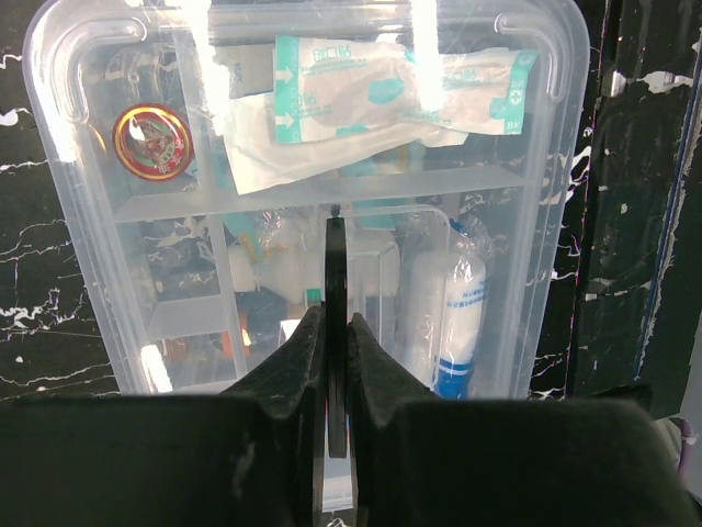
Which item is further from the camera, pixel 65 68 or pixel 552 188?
pixel 552 188

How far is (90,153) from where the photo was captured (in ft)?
0.441

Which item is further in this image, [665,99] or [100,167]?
[665,99]

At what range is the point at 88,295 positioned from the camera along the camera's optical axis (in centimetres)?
27.7

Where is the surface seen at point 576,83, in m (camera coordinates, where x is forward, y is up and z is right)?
(0.277, 0.118, 0.152)

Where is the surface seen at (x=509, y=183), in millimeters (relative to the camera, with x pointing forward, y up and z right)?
(163, 31, 63)

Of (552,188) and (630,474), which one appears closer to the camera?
(630,474)

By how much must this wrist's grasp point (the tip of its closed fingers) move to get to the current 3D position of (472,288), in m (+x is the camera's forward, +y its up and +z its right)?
(0.019, 0.010, 0.052)

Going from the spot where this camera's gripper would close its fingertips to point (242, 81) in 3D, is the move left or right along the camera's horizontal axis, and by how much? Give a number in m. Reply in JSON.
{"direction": "left", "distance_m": 0.029}

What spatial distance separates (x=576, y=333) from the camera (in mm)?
370

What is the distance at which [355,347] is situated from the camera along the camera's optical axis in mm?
108

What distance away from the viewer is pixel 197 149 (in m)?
0.139

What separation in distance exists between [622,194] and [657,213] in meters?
0.040

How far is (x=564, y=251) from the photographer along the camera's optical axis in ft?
1.085

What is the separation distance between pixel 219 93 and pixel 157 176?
3.3 centimetres

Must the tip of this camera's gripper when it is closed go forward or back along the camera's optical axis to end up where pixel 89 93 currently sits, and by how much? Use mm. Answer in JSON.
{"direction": "back", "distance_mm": 21}

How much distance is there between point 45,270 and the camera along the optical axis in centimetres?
26.6

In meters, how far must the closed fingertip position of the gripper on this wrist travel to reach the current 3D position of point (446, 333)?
0.051

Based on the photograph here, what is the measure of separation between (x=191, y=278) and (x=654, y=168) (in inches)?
13.14

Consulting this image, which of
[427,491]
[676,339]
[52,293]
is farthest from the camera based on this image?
[676,339]

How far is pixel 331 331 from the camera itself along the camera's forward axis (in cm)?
12.4

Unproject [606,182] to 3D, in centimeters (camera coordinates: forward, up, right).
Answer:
(31.5, 6.2, 19.4)

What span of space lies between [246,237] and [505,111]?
150 millimetres

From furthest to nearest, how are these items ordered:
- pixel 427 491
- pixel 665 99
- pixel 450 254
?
pixel 665 99, pixel 450 254, pixel 427 491

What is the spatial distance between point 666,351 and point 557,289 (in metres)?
0.155

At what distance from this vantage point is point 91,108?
0.427 ft

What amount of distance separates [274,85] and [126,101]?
0.149 feet
